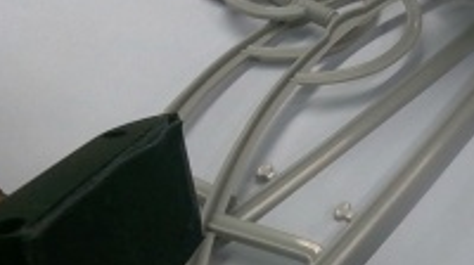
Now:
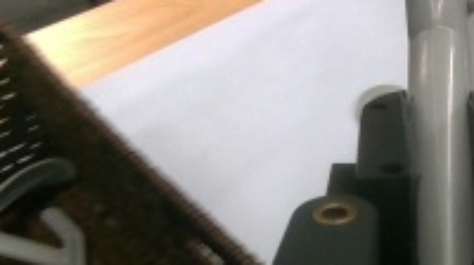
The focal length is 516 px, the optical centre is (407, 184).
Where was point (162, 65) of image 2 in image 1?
out of view
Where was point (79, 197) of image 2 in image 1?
out of view
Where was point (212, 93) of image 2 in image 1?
out of view
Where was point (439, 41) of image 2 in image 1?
moved
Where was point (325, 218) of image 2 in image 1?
on the gripper
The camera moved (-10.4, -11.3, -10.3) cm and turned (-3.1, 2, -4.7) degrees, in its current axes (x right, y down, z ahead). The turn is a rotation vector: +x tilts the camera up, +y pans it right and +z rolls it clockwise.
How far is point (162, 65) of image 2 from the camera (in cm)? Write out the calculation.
Match in image 1: out of view, so can't triangulate
Depth ≈ 42.8 cm
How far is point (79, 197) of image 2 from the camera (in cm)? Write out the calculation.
Match in image 1: out of view, so can't triangulate
Depth ≈ 34.3 cm
